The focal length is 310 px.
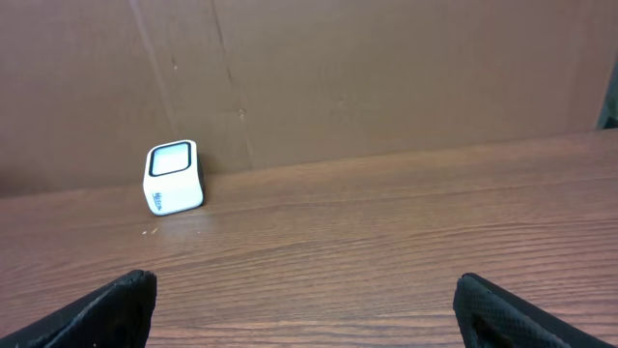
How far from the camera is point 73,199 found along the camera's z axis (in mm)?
652

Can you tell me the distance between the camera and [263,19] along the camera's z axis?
1.748ft

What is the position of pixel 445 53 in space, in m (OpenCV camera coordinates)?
(0.242, -0.206, 0.539)

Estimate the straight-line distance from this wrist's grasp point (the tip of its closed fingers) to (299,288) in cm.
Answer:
26.2

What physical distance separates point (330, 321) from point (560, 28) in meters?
0.590

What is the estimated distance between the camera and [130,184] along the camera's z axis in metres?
0.684

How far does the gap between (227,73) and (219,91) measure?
0.037m

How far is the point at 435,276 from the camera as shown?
32.6 cm

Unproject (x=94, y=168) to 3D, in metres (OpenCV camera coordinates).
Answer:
(-0.469, -0.009, 0.688)

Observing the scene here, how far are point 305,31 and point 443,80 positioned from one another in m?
0.260

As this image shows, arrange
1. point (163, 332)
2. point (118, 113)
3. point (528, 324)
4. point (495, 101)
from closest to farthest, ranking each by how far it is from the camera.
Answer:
point (528, 324) → point (163, 332) → point (495, 101) → point (118, 113)

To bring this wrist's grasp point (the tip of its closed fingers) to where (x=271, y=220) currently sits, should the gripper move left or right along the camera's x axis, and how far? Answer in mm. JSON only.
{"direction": "left", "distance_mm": 51}

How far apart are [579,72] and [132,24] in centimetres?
78.7

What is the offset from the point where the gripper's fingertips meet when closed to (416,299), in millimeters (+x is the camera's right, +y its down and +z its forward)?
(108, 89, 210)

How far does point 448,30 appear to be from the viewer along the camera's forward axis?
1.717 feet

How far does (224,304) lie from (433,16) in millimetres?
530

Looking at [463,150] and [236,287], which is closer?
[236,287]

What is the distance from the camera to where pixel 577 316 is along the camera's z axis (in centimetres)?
26.5

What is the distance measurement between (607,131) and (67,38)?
1008mm

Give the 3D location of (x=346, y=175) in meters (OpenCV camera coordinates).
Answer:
(0.072, 0.005, 0.569)

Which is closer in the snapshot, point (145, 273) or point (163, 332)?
point (145, 273)

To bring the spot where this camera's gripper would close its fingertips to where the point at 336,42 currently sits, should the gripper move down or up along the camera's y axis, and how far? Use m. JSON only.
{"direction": "up", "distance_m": 0.261}

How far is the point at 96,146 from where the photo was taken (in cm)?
66.3

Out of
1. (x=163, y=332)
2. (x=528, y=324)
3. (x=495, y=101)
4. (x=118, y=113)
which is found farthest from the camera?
(x=118, y=113)

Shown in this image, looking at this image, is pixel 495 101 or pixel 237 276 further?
pixel 495 101

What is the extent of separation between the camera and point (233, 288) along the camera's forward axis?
1.164ft

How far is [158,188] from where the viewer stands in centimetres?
51.0
